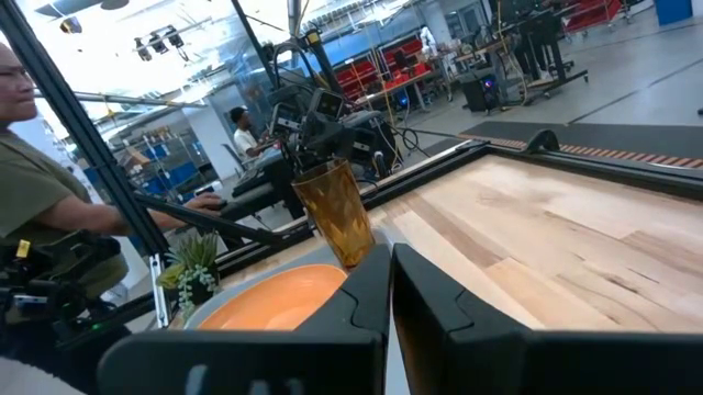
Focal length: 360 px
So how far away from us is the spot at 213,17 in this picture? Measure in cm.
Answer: approx. 461.2cm
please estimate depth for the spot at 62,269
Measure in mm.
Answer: approx. 787mm
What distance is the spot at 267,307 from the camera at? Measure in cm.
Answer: approx. 54.1cm
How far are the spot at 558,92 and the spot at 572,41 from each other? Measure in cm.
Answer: approx. 118.6cm
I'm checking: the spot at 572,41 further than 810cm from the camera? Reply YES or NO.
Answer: NO
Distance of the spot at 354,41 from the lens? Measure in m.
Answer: approx. 5.009m
